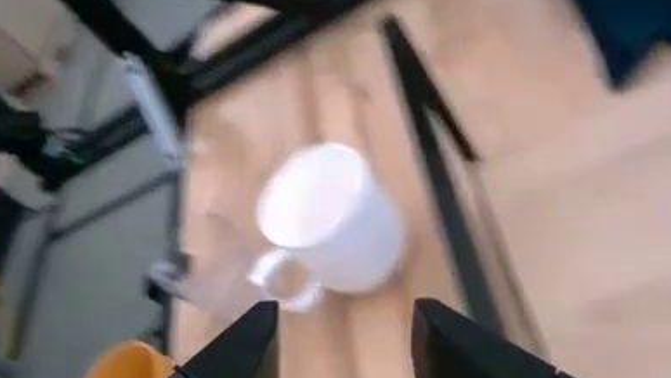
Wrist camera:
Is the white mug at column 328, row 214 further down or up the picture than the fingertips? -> up
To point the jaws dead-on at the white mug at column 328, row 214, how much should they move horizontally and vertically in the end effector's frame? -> right by 0.6 inches, then down by 2.6 inches
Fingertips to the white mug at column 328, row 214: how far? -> 10.5 inches
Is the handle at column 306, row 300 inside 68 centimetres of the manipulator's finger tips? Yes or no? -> yes
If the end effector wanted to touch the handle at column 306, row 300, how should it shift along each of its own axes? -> right by 0.1 inches, then down by 5.9 inches, then forward by 11.5 inches
